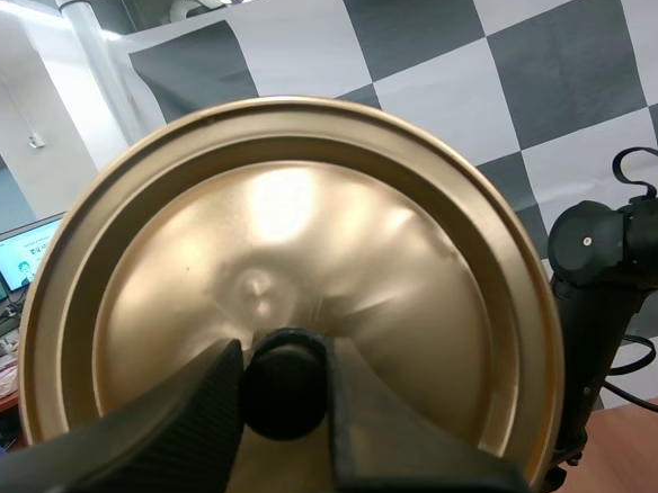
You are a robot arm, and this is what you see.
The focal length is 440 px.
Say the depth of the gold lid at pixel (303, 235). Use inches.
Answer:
6.0
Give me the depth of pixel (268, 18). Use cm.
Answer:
60.1
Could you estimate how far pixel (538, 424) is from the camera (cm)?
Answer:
13.9
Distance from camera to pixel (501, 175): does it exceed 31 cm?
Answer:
yes
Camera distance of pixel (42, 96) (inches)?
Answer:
156.4
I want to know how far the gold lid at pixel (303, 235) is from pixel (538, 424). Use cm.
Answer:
9.8
